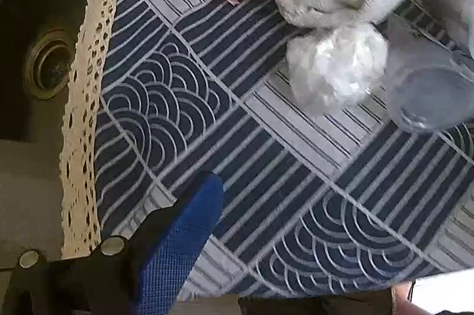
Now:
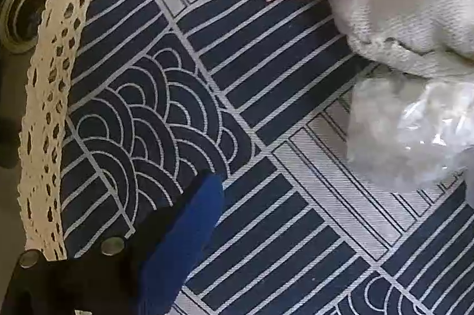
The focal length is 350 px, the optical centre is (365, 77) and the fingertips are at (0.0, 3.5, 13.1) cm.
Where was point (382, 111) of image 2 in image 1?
[306, 51]
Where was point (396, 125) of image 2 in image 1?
[314, 56]
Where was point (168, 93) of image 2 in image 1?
[171, 71]
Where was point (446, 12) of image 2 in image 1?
out of view
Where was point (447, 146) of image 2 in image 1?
[353, 67]
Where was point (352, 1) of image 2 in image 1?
out of view
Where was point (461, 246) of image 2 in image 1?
[403, 165]
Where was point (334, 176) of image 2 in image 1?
[289, 115]
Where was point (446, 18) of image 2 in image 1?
out of view
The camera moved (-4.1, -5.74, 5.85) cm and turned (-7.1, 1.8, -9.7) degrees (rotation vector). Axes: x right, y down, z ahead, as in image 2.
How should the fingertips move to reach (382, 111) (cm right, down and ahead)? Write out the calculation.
Same point in image 1: (306, 51)
Lens distortion: small
Without the rotation = (306, 51) rotated by (7.1, -1.8, 9.7) degrees = (303, -4)
Disparity in y = -4 − 111 = -115 px
Pixels from centre = -4 − 77 = -81 px
Depth = (focal length × move down − pixels from centre × move ahead) / disparity = (350 × (-5.74) − (-81) × 5.85) / (-115) = (-2009 − (-473.85)) / (-115) = -1535.15 / (-115) = 13.3 cm
Right of the camera = (x − centre x) × depth / focal length = (382 − 365) × 13.3 / 350 = 0.6 cm
Down from the camera = (y − centre y) × depth / focal length = (111 − 77) × 13.3 / 350 = 1.3 cm
Offset = (right, down, depth) − fingertips = (0.6, 1.3, 13.3) − (0.0, 3.5, 13.1) = (0.6, -2.2, 0.2) cm
Would the fingertips close on that exact spot? no
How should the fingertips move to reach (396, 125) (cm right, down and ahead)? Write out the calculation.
Same point in image 1: (314, 56)
Lens distortion: small
Without the rotation = (314, 56) rotated by (7.1, -1.8, 9.7) degrees = (310, 2)
Disparity in y = 2 − 125 = -123 px
Pixels from centre = 2 − 77 = -75 px
Depth = (focal length × move down − pixels from centre × move ahead) / disparity = (350 × (-5.74) − (-75) × 5.85) / (-123) = (-2009 − (-438.75)) / (-123) = -1570.25 / (-123) = 12.8 cm
Right of the camera = (x − centre x) × depth / focal length = (396 − 365) × 12.8 / 350 = 1.1 cm
Down from the camera = (y − centre y) × depth / focal length = (125 − 77) × 12.8 / 350 = 1.8 cm
Offset = (right, down, depth) − fingertips = (1.1, 1.8, 12.8) − (0.0, 3.5, 13.1) = (1.1, -1.7, -0.3) cm
Would the fingertips close on that exact spot? maybe
